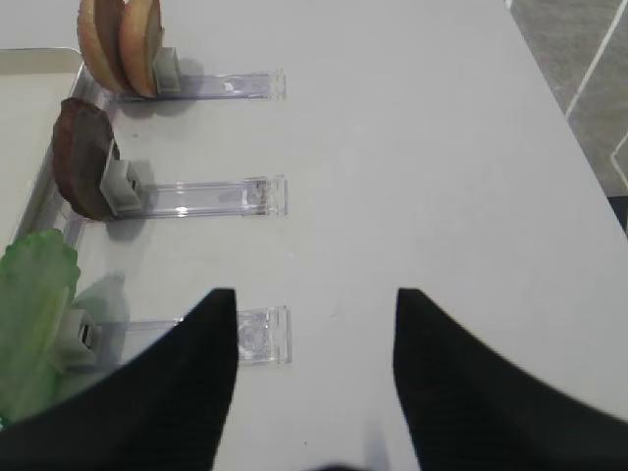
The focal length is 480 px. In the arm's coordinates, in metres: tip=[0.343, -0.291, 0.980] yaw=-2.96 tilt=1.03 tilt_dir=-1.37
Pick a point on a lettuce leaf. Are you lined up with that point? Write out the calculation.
Lettuce leaf: pixel (34, 313)
Where the gripper would land, going straight down: below the image
Gap right in the image ≈ -0.162 m
Gap up in the image ≈ 0.069 m
Image right, in the arm's axes = (cos(yaw), sin(yaw)) = (cos(-2.96), sin(-2.96)) = (-0.984, -0.181)
Image up, in the arm's axes = (-sin(yaw), cos(yaw)) = (0.181, -0.984)
Move = gap right × image right + gap up × image up = -0.162 × (-0.984, -0.181) + 0.069 × (0.181, -0.984) = (0.172, -0.039) m
Target = tip + move = (0.343, -0.291) + (0.172, -0.039) = (0.515, -0.330) m
Length of the move = √(0.172² + (-0.039)²) = 0.176 m
Lined up (within 0.02 m)? 0.176 ≥ 0.02, so no
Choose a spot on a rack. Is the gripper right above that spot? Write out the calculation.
Rack: pixel (257, 337)
Where the gripper would land, going straight down: below the image
Gap right in the image ≈ -0.044 m
Gap up in the image ≈ 0.083 m
Image right, in the arm's axes = (cos(yaw), sin(yaw)) = (cos(-2.96), sin(-2.96)) = (-0.984, -0.181)
Image up, in the arm's axes = (-sin(yaw), cos(yaw)) = (0.181, -0.984)
Move = gap right × image right + gap up × image up = -0.044 × (-0.984, -0.181) + 0.083 × (0.181, -0.984) = (0.058, -0.074) m
Target = tip + move = (0.343, -0.291) + (0.058, -0.074) = (0.401, -0.365) m
Length of the move = √(0.058² + (-0.074)²) = 0.094 m
Lined up (within 0.02 m)? 0.094 ≥ 0.02, so no
